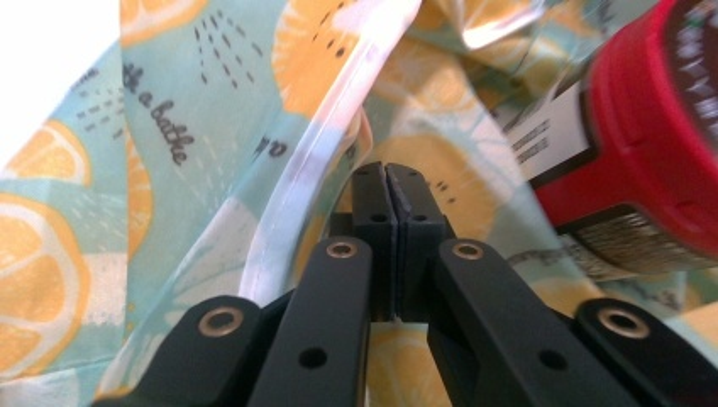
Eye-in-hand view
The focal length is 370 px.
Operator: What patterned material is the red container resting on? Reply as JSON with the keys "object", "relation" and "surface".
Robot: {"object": "red container", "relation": "on", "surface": "fruit-print fabric"}
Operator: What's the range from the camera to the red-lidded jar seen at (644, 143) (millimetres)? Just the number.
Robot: 75
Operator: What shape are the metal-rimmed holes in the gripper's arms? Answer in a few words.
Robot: Round
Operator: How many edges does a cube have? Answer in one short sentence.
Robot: A cube has twelve edges.
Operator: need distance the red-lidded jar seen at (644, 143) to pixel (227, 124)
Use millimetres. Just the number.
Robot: 87
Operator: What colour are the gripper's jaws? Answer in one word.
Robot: Black
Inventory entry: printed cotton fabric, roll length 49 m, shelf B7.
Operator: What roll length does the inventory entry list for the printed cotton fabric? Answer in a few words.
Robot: 49 m
